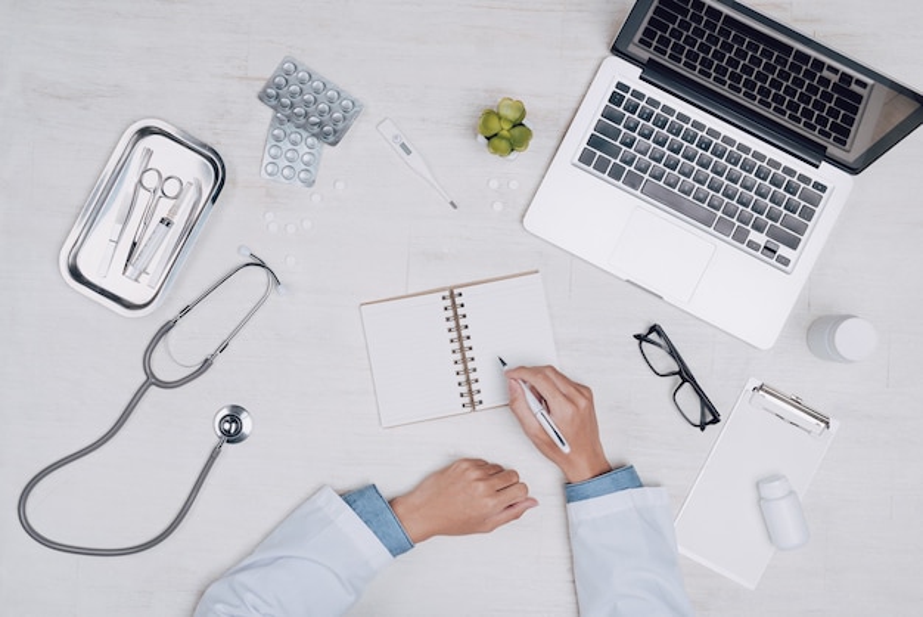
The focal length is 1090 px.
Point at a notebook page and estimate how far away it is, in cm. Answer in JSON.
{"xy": [412, 359], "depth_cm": 126.8}
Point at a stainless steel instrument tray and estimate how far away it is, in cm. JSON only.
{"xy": [127, 216], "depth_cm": 124.7}
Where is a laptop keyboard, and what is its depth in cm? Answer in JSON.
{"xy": [702, 176], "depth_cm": 125.4}
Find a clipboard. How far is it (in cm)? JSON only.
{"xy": [737, 474], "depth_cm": 127.6}
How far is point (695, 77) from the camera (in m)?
1.24
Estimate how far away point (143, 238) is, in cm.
124.6
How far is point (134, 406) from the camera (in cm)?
124.8
